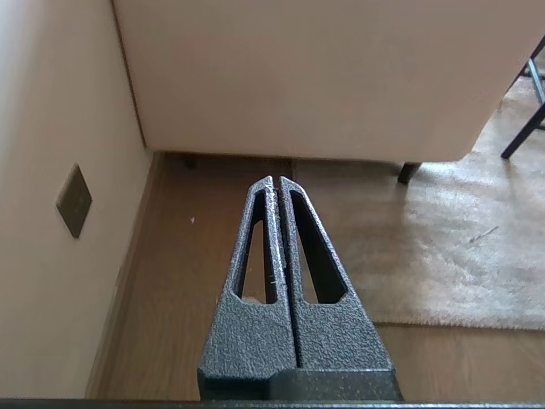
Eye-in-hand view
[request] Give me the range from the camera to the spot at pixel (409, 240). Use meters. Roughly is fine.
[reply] About 1.01 meters.
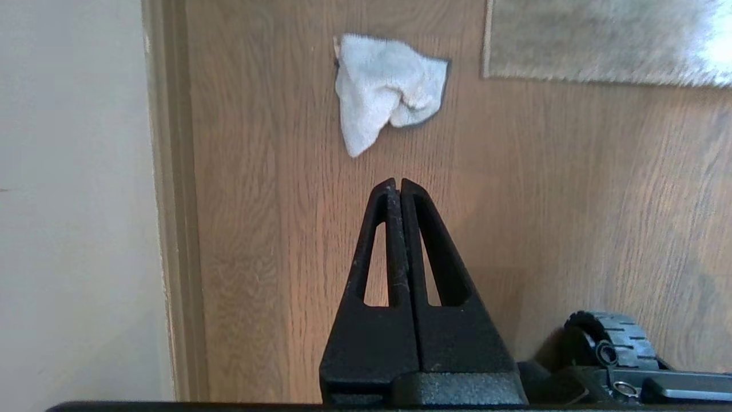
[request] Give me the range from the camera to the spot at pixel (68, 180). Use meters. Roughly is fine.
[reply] About 0.33 meters.
